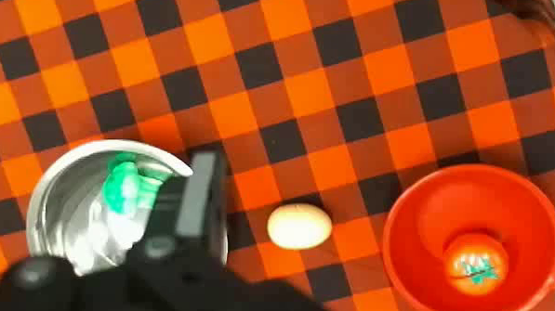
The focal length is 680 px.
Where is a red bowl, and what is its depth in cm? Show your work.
Position in the image: (470, 200)
Edge pixels: (407, 190), (540, 299)
Apparent span = sqrt((540 - 407)**2 + (299 - 190)**2) = 172 px
Real span ~ 16.1 cm
Distance from the camera = focal length * real span / apparent span = 680 * 16.1 / 172 = 63.7 cm
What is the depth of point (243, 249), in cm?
72.9
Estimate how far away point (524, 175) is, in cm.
66.7
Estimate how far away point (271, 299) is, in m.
0.097
